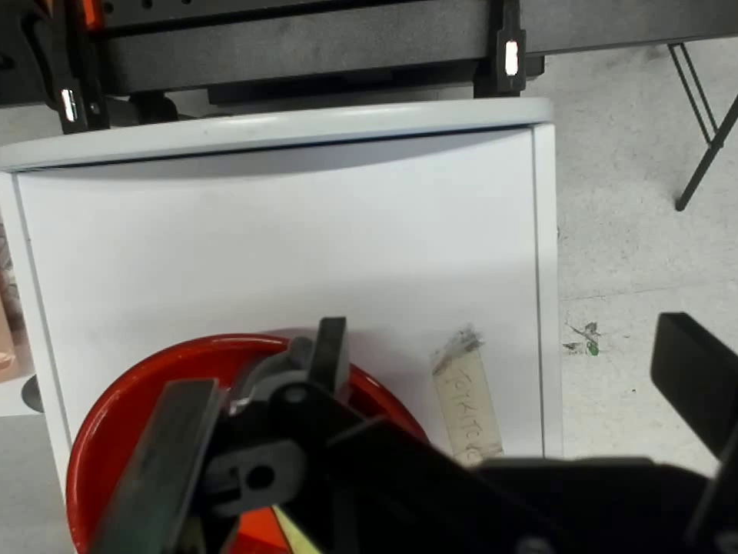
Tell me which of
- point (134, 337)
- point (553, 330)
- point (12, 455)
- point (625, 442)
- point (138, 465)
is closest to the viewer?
point (138, 465)

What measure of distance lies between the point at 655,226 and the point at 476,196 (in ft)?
3.249

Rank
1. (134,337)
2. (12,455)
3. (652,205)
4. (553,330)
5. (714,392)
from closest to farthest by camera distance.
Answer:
(714,392) → (553,330) → (134,337) → (652,205) → (12,455)

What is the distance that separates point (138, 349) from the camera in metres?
0.288

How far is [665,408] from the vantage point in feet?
3.845

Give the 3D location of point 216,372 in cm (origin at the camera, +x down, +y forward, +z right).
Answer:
(4.0, 24.1, -6.4)

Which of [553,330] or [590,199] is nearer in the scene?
[553,330]

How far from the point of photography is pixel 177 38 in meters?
0.377

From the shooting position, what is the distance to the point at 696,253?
3.599ft

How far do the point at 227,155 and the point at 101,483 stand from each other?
154 millimetres

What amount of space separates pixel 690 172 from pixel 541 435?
0.999 m

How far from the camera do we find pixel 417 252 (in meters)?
0.260

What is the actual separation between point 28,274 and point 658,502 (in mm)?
289

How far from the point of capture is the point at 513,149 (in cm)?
24.6

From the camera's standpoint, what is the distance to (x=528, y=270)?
0.257 meters

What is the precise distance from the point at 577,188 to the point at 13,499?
1413mm

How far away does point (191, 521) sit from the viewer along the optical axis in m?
0.088

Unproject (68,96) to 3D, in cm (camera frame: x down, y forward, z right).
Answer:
(-10.7, 34.6, -17.8)

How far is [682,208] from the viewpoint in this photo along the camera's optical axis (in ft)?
3.489

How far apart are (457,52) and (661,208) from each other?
35.14 inches

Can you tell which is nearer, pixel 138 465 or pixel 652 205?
pixel 138 465

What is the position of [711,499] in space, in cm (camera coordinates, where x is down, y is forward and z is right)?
(3.2, 7.8, 4.9)

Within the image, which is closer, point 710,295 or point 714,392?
point 714,392
